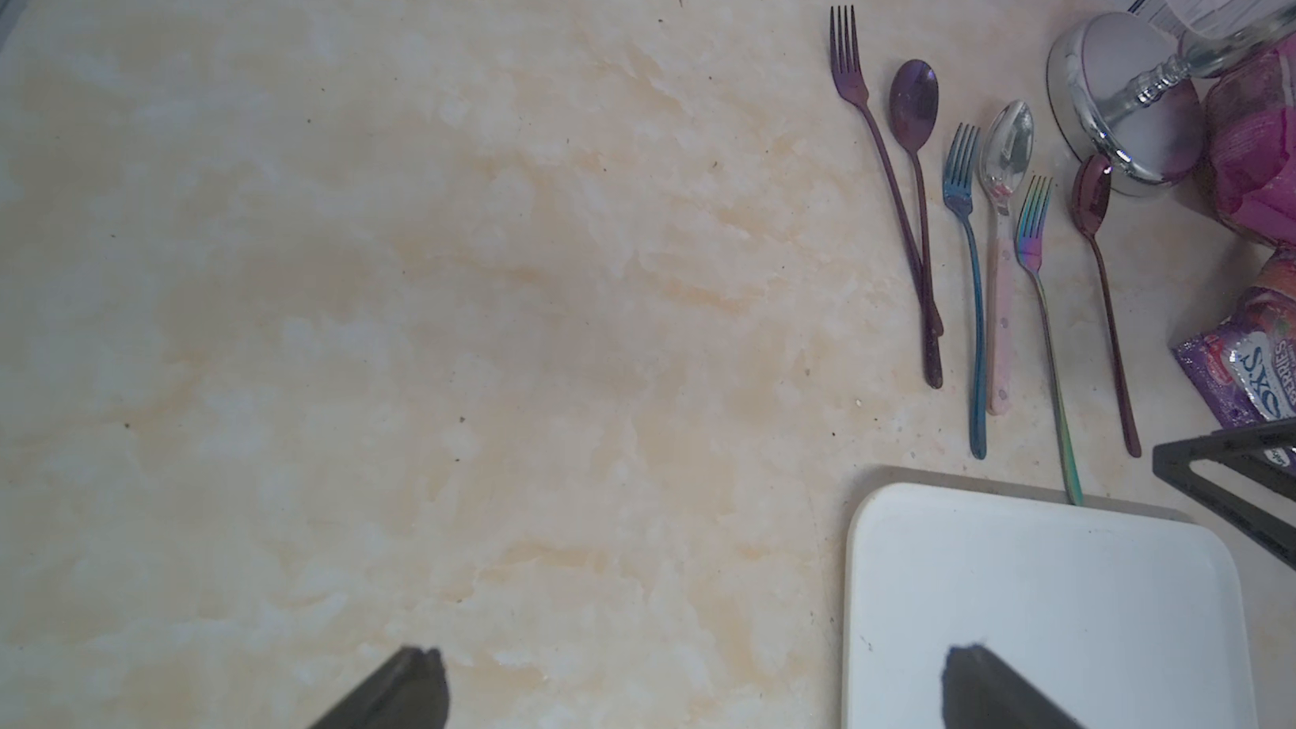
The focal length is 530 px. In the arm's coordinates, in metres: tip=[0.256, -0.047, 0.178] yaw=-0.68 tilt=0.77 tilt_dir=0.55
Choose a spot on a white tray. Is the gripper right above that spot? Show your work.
White tray: at (1099, 597)
Going straight down, the gripper lands at: (560, 554)
Offset right in the image: about 0.327 m
Offset up in the image: about -0.035 m
Image right, in the arm's axes = (cos(yaw), sin(yaw)) = (cos(-0.68), sin(-0.68)) = (0.778, -0.629)
Image up, in the arm's axes = (-sin(yaw), cos(yaw)) = (0.629, 0.778)
Move = offset right * image right + offset up * image up = 0.327 * (0.778, -0.629) + (-0.035) * (0.629, 0.778) = (0.232, -0.233) m
New position = tip + move = (0.256, -0.047) + (0.232, -0.233) = (0.488, -0.280) m
Length of the move = sqrt(0.232^2 + (-0.233)^2) = 0.329 m
Lined up (within 0.02 m)? 0.329 >= 0.02, so no
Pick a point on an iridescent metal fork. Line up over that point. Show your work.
Iridescent metal fork: at (1035, 204)
Going straight down, the gripper lands at: (560, 554)
Offset right in the image: about 0.321 m
Offset up in the image: about 0.208 m
Image right, in the arm's axes = (cos(yaw), sin(yaw)) = (cos(-0.68), sin(-0.68)) = (0.778, -0.629)
Image up, in the arm's axes = (-sin(yaw), cos(yaw)) = (0.629, 0.778)
Move = offset right * image right + offset up * image up = 0.321 * (0.778, -0.629) + 0.208 * (0.629, 0.778) = (0.381, -0.040) m
New position = tip + move = (0.256, -0.047) + (0.381, -0.040) = (0.637, -0.087) m
Length of the move = sqrt(0.381^2 + (-0.040)^2) = 0.383 m
Lined up already (within 0.02 m)? 0.383 >= 0.02, so no
